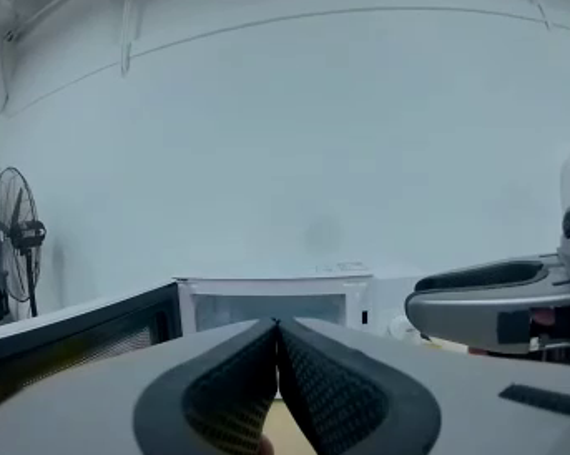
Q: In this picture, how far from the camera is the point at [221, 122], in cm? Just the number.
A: 111.1
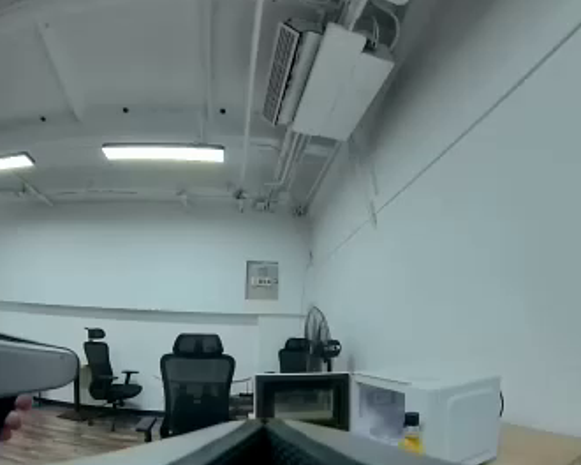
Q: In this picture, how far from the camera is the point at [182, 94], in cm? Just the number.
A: 247.1
